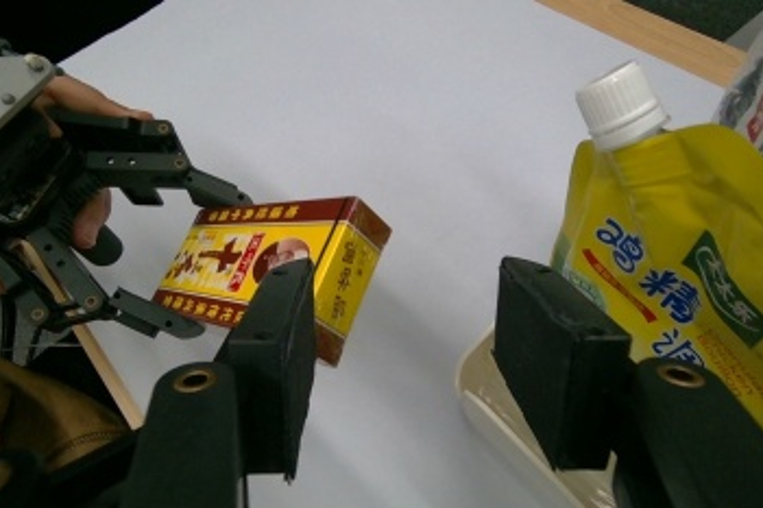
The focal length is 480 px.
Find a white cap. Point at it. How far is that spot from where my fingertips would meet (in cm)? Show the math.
Where the fingertips would meet: at (402, 289), depth ≈ 11.2 cm
White cap: at (624, 114), depth ≈ 13.9 cm
Ahead = object depth - fingertip depth = 13.9 - 11.2 = 2.7 cm
Right of the fingertips ≈ 6.8 cm
Down from the fingertips ≈ -5.0 cm
Distance = sqrt(ahead^2 + right^2 + down^2) = sqrt(2.7^2 + 6.8^2 + (-5.0)^2) = 8.9 cm
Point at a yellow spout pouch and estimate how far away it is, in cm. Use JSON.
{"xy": [692, 245], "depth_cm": 14.6}
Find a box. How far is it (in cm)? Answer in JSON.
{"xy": [249, 238], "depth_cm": 20.8}
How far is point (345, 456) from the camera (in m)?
0.298
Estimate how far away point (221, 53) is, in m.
0.499
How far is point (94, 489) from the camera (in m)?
0.061
